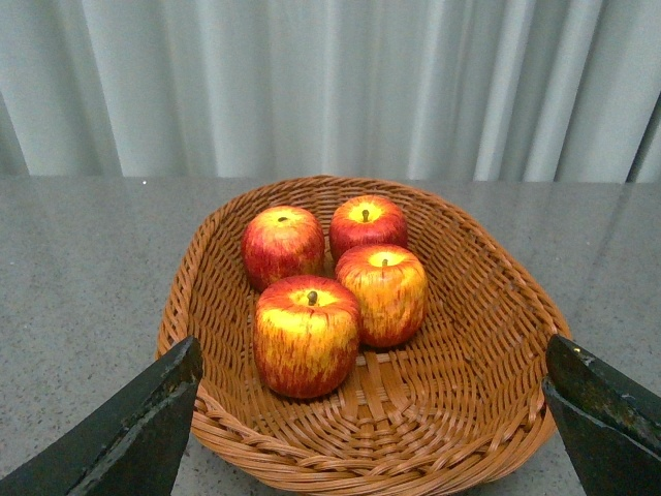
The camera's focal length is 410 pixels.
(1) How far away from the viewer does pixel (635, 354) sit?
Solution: 31.4 cm
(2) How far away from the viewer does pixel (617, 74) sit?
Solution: 58.4 cm
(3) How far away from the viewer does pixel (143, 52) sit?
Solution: 58.0 cm
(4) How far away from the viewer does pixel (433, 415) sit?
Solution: 24.6 cm
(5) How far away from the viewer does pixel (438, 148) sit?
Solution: 64.2 cm
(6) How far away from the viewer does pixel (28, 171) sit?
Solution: 65.3 cm
